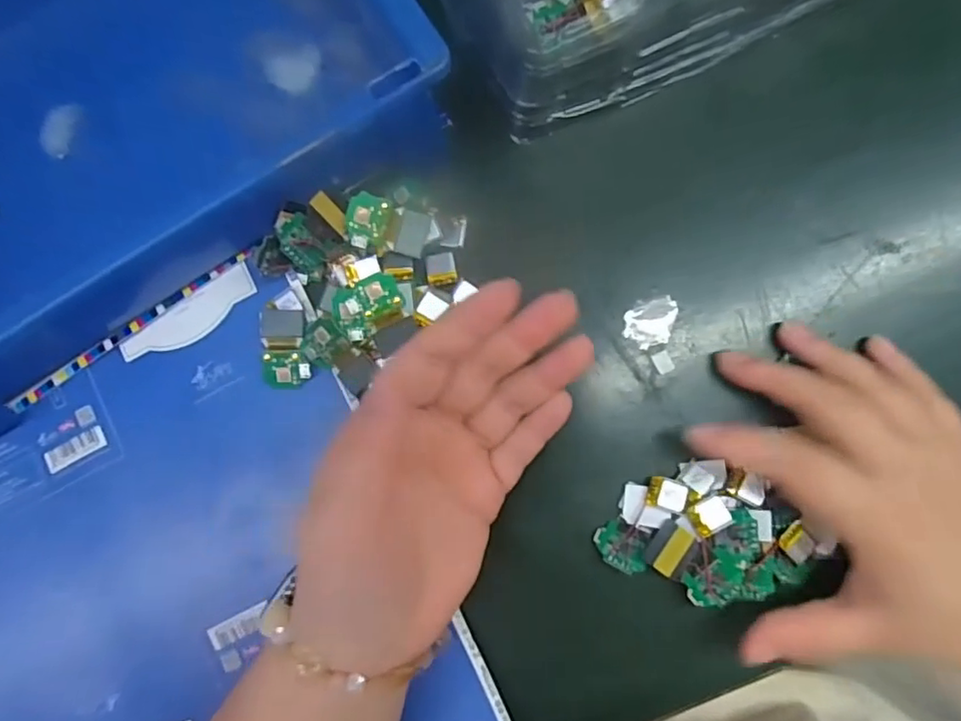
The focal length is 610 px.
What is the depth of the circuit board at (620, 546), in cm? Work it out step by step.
Endpoints: (620, 518), (620, 571)
Real size ≈ 2.4 cm
Size in pixels = 571 - 518 = 53 px
Distance = focal length · real size / size in pixels = 610 · 2.4 / 53 = 27.6 cm
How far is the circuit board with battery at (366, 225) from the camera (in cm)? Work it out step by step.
Endpoints: (366, 191), (366, 250)
Real size ≈ 2.9 cm
Size in pixels = 250 - 191 = 59 px
Distance = focal length · real size / size in pixels = 610 · 2.9 / 59 = 30.0 cm
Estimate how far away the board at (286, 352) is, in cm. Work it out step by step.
Endpoints: (283, 309), (288, 387)
Real size ≈ 3.8 cm
Size in pixels = √((288 - 283)² + (387 - 309)²) = 78 px
Distance = focal length · real size / size in pixels = 610 · 3.8 / 78 = 29.7 cm
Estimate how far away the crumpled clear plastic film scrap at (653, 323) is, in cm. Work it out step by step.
Endpoints: (623, 317), (677, 317)
Real size ≈ 2.6 cm
Size in pixels = 677 - 623 = 54 px
Distance = focal length · real size / size in pixels = 610 · 2.6 / 54 = 29.4 cm
